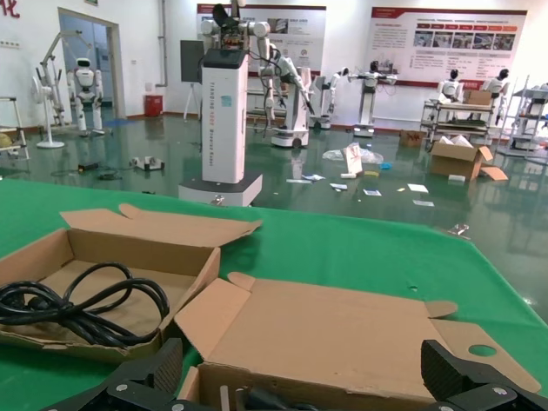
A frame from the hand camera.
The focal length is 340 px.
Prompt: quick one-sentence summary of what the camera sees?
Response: Open cardboard boxes, one holding a coiled black cable, sit on a green surface in front of a room with several white robots and posters on the wall.

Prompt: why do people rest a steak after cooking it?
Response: Resting lets the juices settle back into the meat so fewer run out when it's cut.

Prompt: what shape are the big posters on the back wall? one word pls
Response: Rectangular

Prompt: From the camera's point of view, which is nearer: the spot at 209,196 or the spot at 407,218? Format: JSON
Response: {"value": "spot at 209,196"}

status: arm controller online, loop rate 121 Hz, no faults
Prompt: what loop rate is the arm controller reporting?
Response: The arm controller is reporting a loop rate of 121 Hz.

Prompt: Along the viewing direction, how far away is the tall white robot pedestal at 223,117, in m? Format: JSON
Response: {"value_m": 2.50}

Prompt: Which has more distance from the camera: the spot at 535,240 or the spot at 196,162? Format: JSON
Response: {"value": "spot at 196,162"}

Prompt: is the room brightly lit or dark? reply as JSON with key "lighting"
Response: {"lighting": "bright"}

